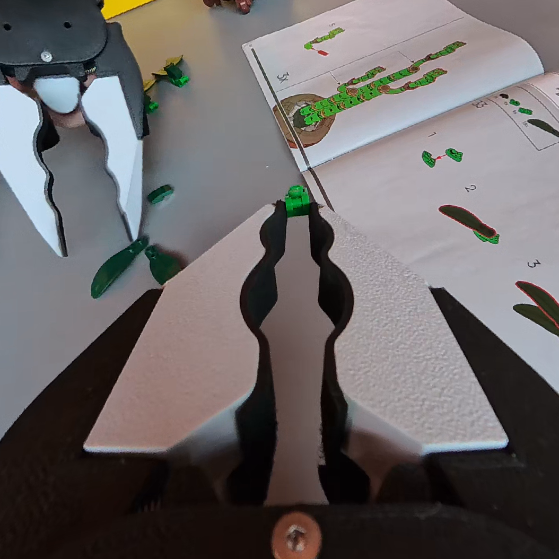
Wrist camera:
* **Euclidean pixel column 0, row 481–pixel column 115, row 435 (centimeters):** 1.5
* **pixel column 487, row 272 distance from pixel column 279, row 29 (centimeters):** 31.9
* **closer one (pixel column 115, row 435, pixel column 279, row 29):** pixel column 115, row 435
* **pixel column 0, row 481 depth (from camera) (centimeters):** 6.6
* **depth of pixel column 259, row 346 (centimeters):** 8.3
